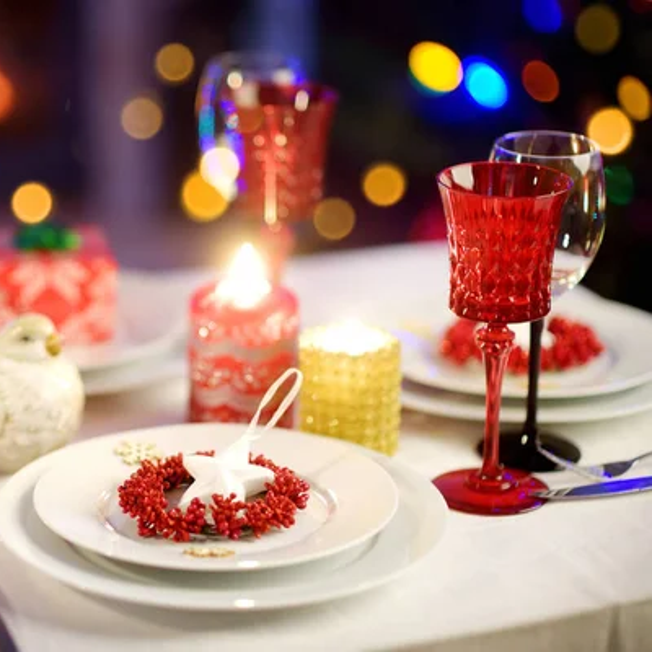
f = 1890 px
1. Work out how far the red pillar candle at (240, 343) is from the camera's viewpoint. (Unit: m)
1.301
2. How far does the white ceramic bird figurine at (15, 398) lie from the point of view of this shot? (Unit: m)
1.258
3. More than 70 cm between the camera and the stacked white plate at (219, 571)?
yes
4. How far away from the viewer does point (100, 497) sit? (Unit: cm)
116.9
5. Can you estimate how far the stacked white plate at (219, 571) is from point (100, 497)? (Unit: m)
0.123
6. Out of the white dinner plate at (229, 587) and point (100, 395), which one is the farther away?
point (100, 395)
